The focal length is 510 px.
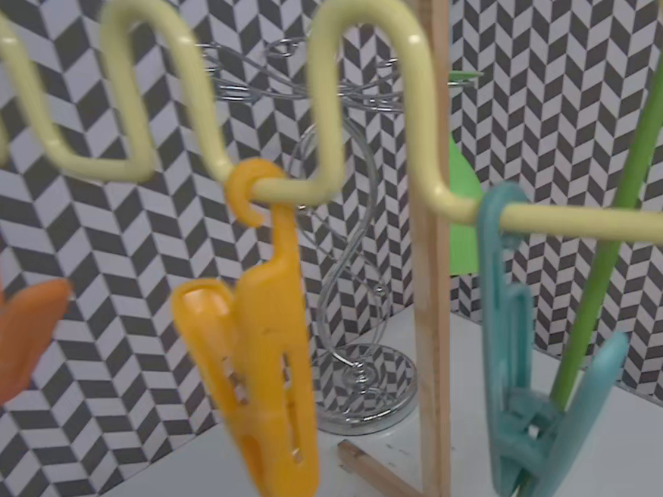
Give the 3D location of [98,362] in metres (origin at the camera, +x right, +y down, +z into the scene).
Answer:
(-0.205, 0.105, 0.541)

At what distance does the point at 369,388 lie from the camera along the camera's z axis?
58.3 centimetres

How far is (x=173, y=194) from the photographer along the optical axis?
552 millimetres

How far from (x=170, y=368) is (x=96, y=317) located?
3.48 inches

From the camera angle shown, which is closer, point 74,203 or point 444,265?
point 444,265

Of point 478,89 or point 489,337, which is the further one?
point 478,89

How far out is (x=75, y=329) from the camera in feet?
1.716

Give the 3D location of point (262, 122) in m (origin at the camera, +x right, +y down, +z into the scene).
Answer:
(-0.059, -0.115, 0.590)

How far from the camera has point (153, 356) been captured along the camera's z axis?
571 millimetres

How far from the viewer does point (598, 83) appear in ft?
1.788

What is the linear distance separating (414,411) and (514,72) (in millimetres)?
402

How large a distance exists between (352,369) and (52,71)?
36.0 cm

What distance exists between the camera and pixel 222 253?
59.4 centimetres

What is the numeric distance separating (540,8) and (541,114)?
104 millimetres

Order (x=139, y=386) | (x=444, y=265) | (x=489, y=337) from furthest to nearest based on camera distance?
(x=139, y=386), (x=444, y=265), (x=489, y=337)

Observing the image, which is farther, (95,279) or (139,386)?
(139,386)

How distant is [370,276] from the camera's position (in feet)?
2.414

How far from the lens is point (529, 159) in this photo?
25.05 inches

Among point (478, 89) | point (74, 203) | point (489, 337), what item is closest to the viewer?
point (489, 337)

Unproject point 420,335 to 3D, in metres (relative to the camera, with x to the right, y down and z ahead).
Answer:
(0.064, 0.058, 0.356)

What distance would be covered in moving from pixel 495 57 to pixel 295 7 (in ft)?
0.763

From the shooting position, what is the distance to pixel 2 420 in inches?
19.70

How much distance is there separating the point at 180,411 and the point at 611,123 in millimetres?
567
